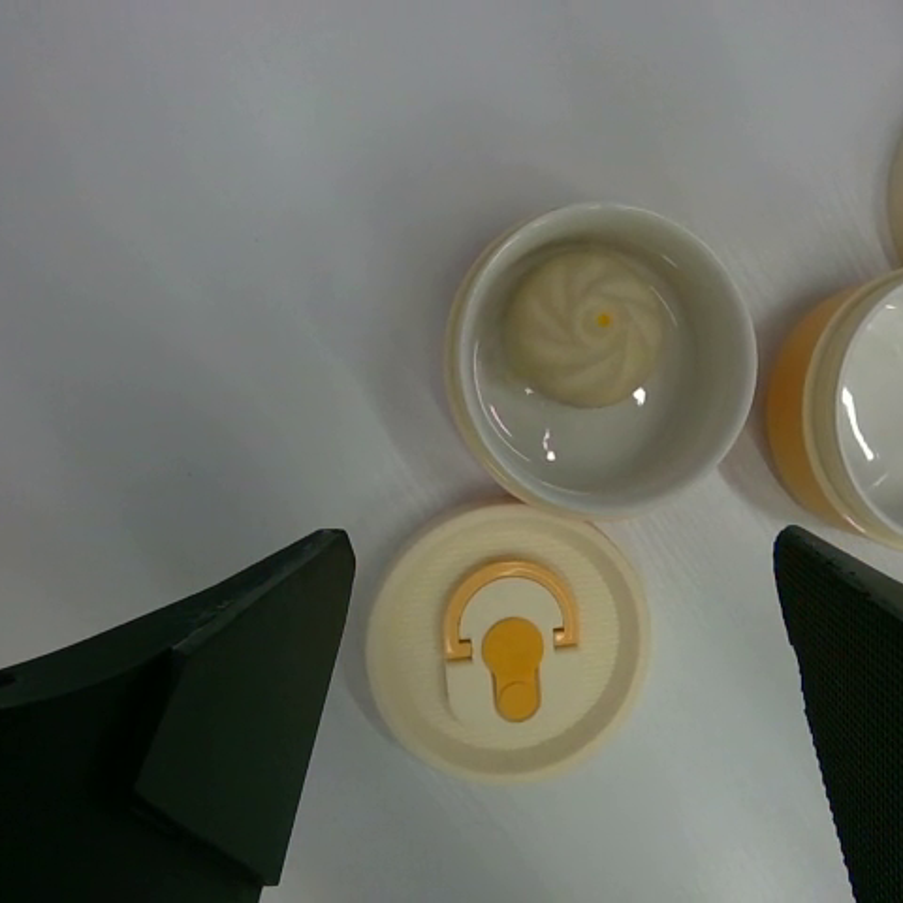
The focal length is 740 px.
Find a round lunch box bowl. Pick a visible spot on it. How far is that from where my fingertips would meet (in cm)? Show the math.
Where the fingertips would meet: at (556, 547), depth ≈ 14.9 cm
Round lunch box bowl: at (576, 461), depth ≈ 29.9 cm
Ahead = object depth - fingertip depth = 29.9 - 14.9 = 15.0 cm
Right of the fingertips ≈ 0.9 cm
Down from the fingertips ≈ -1.5 cm
Distance = √(ahead² + right² + down²) = √(15.0² + 0.9² + (-1.5)²) = 15.1 cm
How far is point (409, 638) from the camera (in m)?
0.29
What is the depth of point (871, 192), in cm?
33.1
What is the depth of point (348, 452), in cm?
29.2
